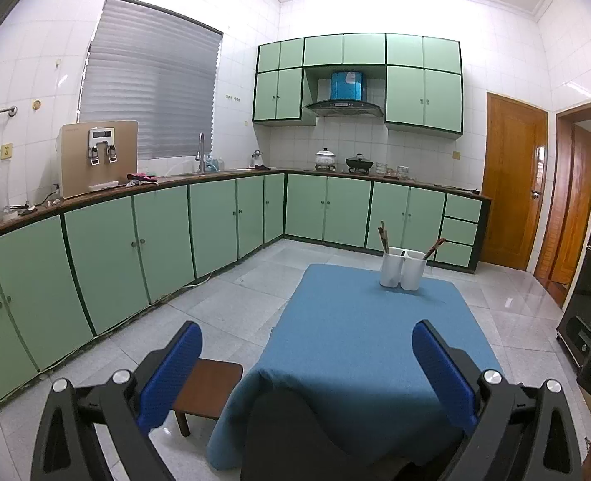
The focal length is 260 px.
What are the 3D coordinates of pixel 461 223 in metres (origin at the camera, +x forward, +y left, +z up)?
(2.070, -1.571, 0.181)

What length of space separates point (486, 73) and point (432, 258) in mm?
2344

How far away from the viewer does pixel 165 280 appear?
4.916 feet

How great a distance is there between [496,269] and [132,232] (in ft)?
11.083

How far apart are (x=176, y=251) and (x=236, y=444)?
4.328 ft

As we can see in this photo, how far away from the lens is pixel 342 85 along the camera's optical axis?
7.971 feet

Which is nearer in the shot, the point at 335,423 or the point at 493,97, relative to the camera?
the point at 335,423

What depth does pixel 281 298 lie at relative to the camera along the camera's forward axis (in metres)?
1.704

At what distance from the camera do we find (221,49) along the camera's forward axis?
2.075m

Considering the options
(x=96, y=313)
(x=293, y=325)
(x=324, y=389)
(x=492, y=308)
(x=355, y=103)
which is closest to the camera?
(x=324, y=389)

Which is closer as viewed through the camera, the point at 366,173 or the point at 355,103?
the point at 355,103

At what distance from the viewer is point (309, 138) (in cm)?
306.3

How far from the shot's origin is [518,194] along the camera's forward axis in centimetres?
210.4

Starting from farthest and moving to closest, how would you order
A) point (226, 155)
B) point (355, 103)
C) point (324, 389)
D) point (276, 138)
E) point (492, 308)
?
point (276, 138) → point (226, 155) → point (355, 103) → point (492, 308) → point (324, 389)

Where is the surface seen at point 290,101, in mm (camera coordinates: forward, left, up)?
(2592, 69, 1568)

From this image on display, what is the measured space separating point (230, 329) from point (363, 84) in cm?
276.3

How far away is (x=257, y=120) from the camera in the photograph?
2.836m

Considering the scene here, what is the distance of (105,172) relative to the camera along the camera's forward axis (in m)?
1.159

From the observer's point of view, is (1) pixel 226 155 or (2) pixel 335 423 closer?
(2) pixel 335 423

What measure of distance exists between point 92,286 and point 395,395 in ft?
4.559

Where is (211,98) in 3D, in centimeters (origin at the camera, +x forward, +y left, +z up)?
(219.2, 85.1, 142.0)

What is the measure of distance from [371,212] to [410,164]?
0.831 metres

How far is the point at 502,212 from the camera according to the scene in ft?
7.385
